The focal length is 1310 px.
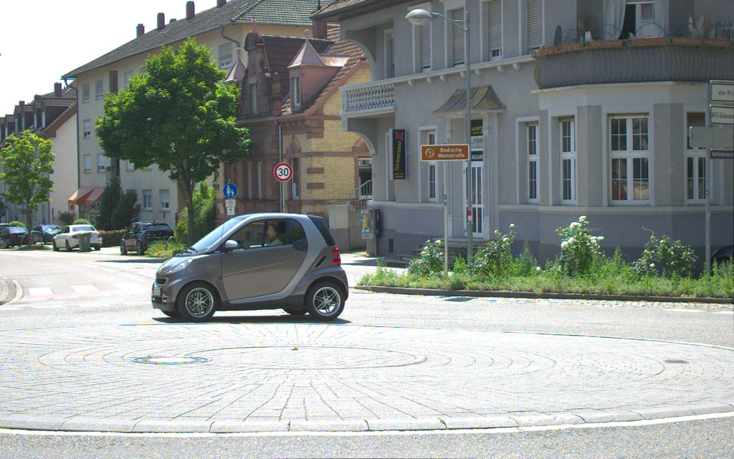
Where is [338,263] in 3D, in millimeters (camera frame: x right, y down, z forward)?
(-377, 550, 18870)

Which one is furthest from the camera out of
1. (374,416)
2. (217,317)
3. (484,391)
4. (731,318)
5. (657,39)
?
(657,39)

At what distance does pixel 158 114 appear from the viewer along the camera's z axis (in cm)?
5384

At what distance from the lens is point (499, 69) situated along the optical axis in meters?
36.9

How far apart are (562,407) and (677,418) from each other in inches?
32.2

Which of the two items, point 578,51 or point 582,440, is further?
point 578,51

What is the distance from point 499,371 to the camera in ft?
40.3

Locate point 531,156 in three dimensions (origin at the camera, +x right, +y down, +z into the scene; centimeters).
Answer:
(455, -184, 3561)

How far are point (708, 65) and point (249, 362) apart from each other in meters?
21.4

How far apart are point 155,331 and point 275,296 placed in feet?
8.73

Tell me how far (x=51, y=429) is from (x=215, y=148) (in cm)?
4652

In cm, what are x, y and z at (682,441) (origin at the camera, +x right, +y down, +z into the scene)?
(199, 135, 823)

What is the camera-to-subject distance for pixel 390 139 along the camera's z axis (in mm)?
45691

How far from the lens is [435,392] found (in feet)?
33.8

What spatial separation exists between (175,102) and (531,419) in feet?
151

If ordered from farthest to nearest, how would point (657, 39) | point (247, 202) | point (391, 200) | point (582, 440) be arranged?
1. point (247, 202)
2. point (391, 200)
3. point (657, 39)
4. point (582, 440)

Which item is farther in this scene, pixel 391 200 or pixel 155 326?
pixel 391 200

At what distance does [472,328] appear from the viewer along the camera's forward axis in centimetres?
1809

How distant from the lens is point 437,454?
7692 mm

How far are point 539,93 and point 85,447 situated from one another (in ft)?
92.9

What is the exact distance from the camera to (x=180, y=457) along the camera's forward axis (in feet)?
24.5

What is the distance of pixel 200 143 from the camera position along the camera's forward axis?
5365cm

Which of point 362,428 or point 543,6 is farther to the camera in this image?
point 543,6
